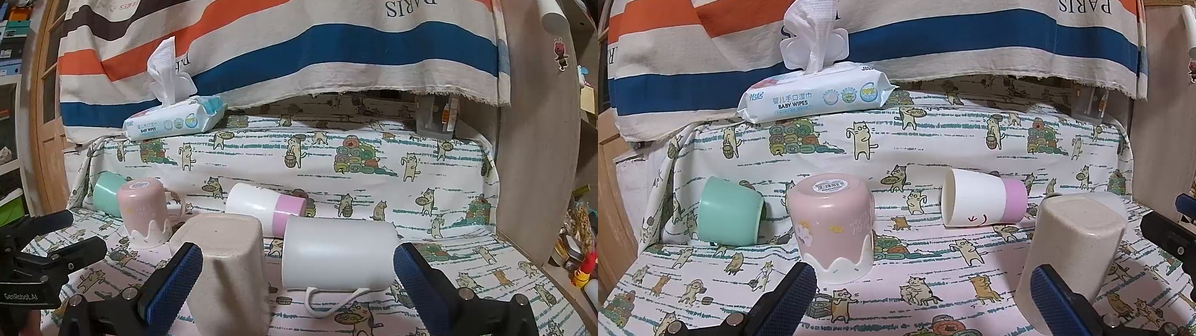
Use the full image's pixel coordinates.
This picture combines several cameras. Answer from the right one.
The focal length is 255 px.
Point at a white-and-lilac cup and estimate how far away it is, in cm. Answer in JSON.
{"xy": [983, 203], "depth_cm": 31.2}
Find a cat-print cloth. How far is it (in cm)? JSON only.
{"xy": [882, 312], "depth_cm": 20.5}
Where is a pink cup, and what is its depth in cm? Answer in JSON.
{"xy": [834, 225], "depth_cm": 21.2}
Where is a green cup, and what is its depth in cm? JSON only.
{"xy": [728, 213], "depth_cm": 25.7}
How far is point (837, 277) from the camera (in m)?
0.231
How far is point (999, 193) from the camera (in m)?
0.318
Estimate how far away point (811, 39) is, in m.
0.277
